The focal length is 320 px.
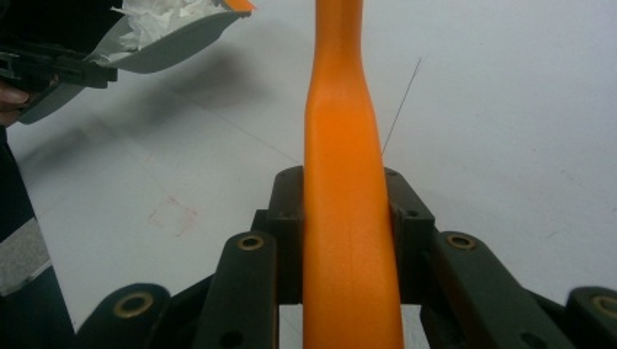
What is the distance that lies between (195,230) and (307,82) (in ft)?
0.615

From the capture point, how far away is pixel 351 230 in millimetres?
79

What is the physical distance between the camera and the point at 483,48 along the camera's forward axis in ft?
0.963

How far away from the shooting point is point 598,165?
199mm

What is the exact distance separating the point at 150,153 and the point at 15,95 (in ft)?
0.416

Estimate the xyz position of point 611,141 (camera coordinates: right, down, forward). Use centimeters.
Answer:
(19.9, -2.1, 20.6)

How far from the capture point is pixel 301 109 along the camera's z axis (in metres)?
0.307

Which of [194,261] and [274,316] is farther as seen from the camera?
[194,261]

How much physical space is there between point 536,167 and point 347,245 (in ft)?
0.637

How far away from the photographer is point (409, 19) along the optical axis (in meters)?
0.356

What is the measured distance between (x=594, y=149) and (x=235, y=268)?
25.0cm

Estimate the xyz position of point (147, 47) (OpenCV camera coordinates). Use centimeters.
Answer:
(-14.2, -11.3, 27.9)

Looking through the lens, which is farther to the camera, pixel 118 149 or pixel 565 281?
pixel 118 149

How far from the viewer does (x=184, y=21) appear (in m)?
0.294

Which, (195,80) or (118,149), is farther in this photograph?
(195,80)

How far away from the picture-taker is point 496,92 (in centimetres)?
25.7

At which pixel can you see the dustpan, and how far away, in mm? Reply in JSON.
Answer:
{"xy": [166, 34], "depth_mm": 300}

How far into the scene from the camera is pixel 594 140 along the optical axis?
0.209m
